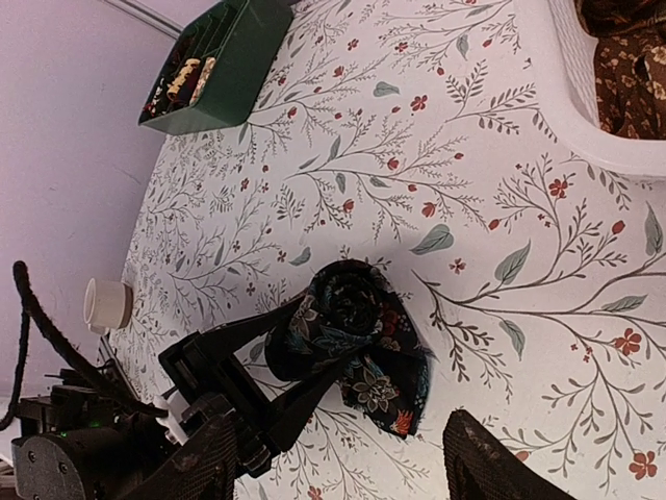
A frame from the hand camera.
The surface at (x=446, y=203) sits 25cm from the camera.
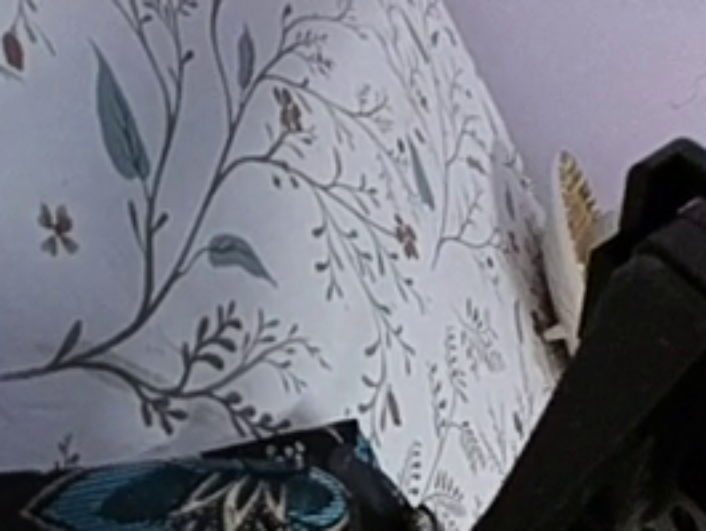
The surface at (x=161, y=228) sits 19cm from the camera.
